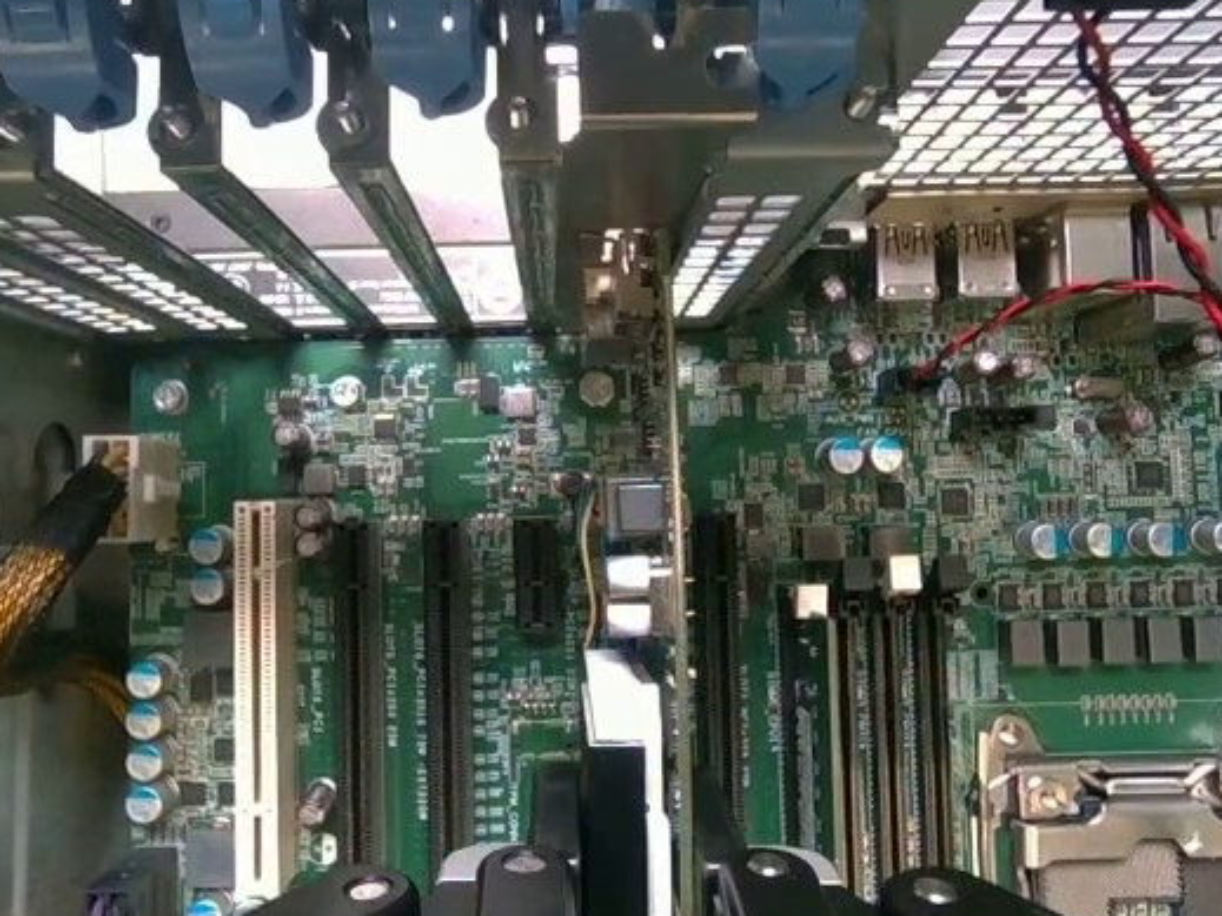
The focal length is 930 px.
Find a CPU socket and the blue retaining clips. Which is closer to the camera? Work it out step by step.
CPU socket: pixel (1147, 858), depth ~ 20.6 cm
Blue retaining clips: pixel (415, 3), depth ~ 9.6 cm
Comparison: 9.6 < 20.6
Closer to the camera: blue retaining clips
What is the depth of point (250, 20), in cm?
9.6
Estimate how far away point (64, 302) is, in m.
0.176
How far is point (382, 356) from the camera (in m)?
0.220
